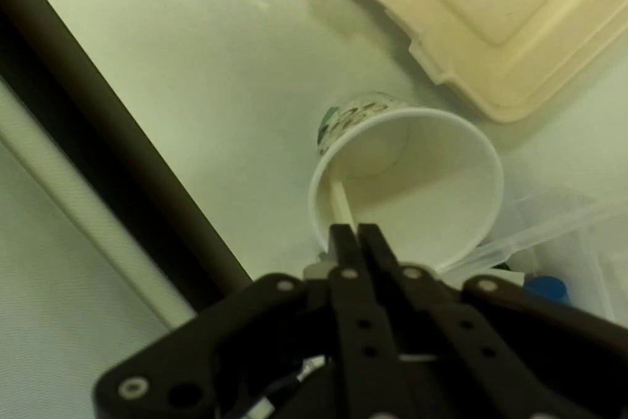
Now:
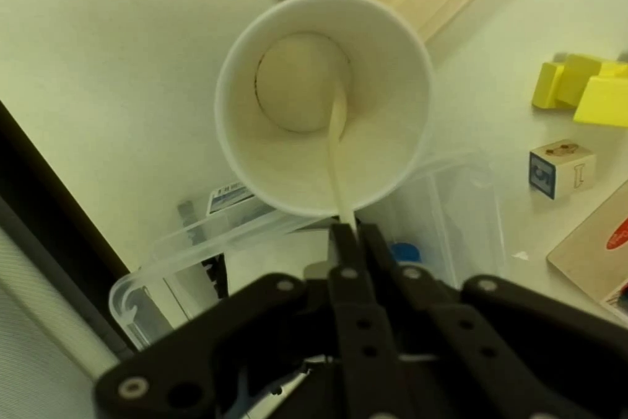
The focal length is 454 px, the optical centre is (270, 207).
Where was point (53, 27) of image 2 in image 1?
[220, 112]
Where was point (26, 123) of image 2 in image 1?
[196, 192]
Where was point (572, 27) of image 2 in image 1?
out of view
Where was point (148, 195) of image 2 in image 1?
[296, 247]
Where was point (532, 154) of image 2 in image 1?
out of view
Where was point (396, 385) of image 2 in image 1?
on the gripper
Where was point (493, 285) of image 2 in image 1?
on the gripper
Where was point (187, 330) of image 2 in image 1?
on the gripper
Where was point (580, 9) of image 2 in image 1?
out of view
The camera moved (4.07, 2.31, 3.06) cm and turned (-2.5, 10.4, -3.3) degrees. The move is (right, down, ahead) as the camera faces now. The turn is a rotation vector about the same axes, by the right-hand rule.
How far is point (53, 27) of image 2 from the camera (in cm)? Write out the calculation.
In image 1: (220, 112)
Lens distortion: small
Corrected for the turn = (220, 112) rotated by (2.5, -10.4, 3.3) degrees = (139, 82)
Parallax in x = 139 − 53 = 86 px
Pixels from centre = 139 − 270 = -131 px
Depth = (focal length × move right − pixels from centre × move ahead) / parallax = (454 × 4.07 − (-131) × 3.06) / 86 = (1847.78 − (-400.86)) / 86 = 2248.64 / 86 = 26.1 cm
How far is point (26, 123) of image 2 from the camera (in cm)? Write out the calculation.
In image 1: (196, 192)
Lens distortion: small
Corrected for the turn = (196, 192) rotated by (2.5, -10.4, 3.3) degrees = (109, 164)
Parallax in x = 109 − 26 = 83 px
Pixels from centre = 109 − 270 = -161 px
Depth = (focal length × move right − pixels from centre × move ahead) / parallax = (454 × 4.07 − (-161) × 3.06) / 83 = (1847.78 − (-492.66)) / 83 = 2340.44 / 83 = 28.2 cm
